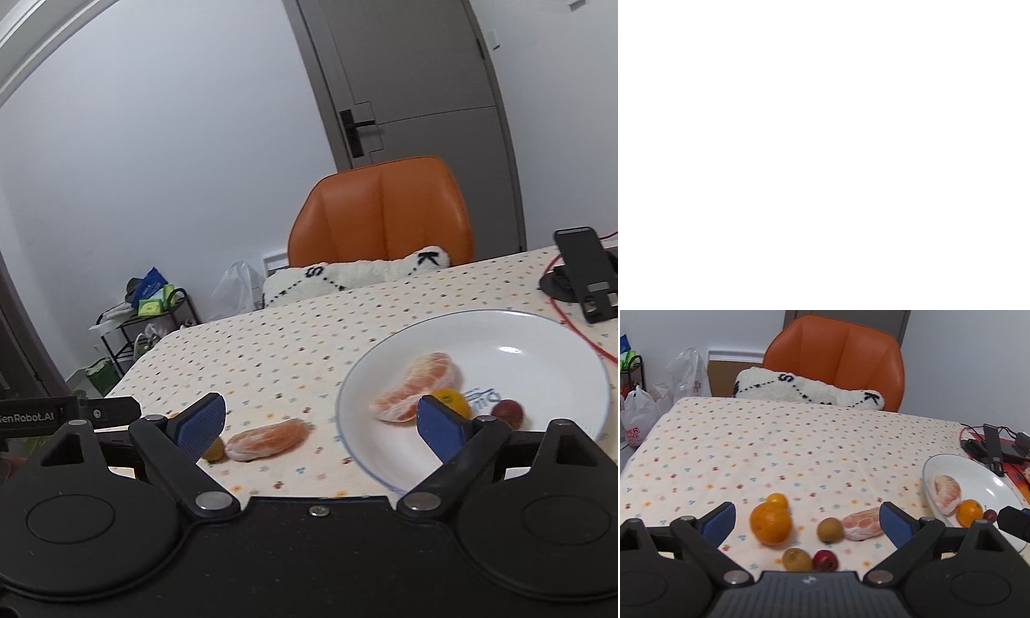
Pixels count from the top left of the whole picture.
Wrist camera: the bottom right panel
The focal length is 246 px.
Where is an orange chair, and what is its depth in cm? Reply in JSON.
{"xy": [835, 358], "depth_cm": 81.1}
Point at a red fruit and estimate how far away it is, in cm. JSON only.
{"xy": [826, 560], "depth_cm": 20.4}
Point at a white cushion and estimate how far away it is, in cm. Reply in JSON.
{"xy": [809, 389], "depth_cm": 74.2}
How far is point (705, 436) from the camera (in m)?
0.355
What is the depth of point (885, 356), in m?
0.739
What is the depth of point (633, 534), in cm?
7.5
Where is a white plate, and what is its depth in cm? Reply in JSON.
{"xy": [977, 477], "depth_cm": 35.0}
